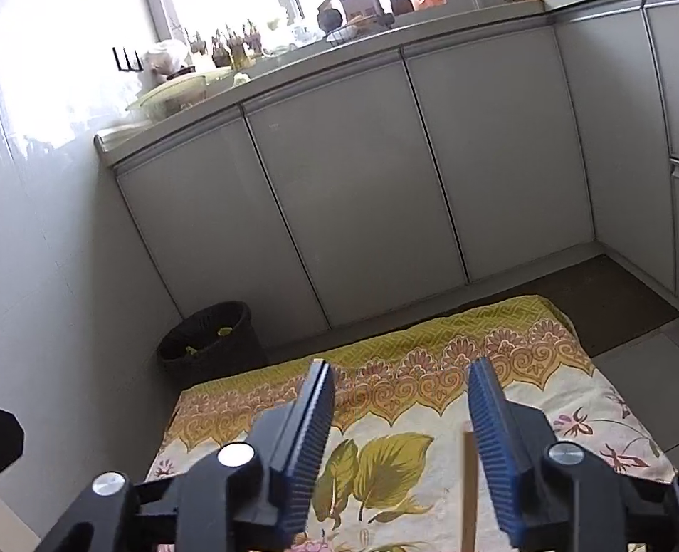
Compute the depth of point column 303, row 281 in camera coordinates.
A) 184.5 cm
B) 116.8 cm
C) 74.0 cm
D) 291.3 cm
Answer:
B
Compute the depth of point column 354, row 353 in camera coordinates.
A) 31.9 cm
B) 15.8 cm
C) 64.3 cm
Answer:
C
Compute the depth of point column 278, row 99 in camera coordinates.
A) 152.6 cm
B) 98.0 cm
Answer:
B
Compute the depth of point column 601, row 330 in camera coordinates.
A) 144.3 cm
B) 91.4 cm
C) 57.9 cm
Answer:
B
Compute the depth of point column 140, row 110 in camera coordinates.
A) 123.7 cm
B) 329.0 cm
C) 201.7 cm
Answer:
A
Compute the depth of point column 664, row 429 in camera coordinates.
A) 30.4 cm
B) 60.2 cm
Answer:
B
